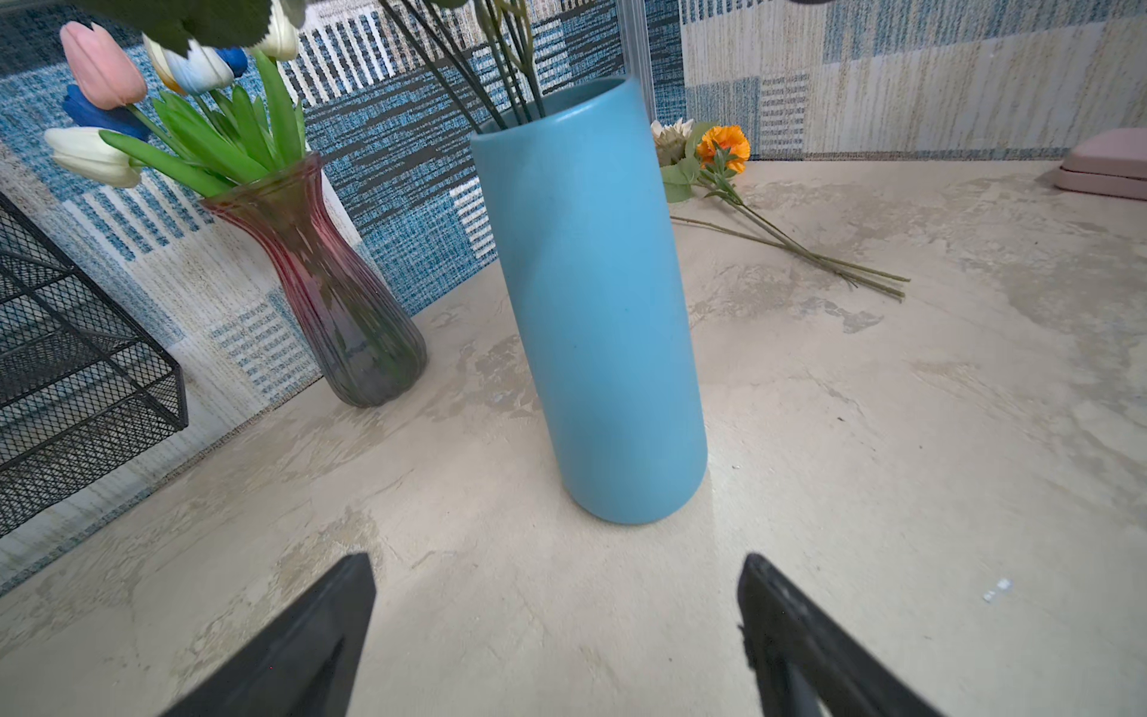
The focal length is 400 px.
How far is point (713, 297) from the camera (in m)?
0.400
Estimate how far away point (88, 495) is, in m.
0.408
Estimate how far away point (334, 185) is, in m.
0.496
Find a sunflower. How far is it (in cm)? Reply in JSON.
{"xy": [726, 138], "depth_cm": 59.0}
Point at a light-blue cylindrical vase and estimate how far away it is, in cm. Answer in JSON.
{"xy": [567, 170], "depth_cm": 14.2}
